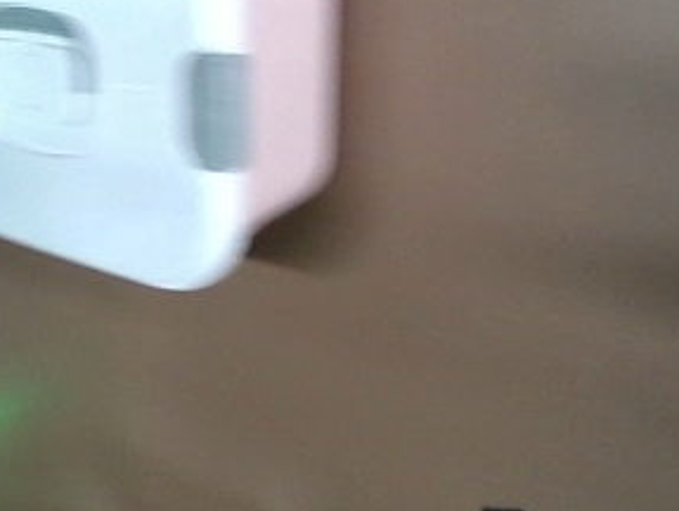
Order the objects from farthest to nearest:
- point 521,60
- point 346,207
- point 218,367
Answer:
point 218,367
point 346,207
point 521,60

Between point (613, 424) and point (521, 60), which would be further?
point (613, 424)

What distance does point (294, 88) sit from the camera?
574 millimetres

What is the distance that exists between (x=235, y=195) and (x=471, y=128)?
16.8 cm

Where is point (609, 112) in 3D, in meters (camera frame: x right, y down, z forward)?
(0.154, -0.083, 0.533)

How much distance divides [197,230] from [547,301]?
0.745ft

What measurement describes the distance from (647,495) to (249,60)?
1.199 ft

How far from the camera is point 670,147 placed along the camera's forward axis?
52.0cm

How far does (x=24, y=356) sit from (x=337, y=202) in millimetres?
461

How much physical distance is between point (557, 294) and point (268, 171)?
0.646 ft

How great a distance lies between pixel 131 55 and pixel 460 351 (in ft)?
0.977

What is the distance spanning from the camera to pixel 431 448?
67.9 centimetres

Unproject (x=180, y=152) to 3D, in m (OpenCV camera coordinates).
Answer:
(-0.091, -0.059, 0.515)

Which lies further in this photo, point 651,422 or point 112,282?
point 112,282

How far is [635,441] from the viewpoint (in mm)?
588

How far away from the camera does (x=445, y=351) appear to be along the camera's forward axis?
0.647 metres

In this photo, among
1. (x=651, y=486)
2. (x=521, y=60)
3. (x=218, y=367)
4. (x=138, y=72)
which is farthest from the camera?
(x=218, y=367)

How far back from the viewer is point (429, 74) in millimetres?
588

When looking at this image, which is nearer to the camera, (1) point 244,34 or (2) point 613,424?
(1) point 244,34

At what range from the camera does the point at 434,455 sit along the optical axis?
68.1 cm

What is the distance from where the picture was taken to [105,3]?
51.5 cm

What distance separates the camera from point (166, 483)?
0.872m

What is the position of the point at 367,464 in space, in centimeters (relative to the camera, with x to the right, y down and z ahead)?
(2.1, 16.0, 72.0)
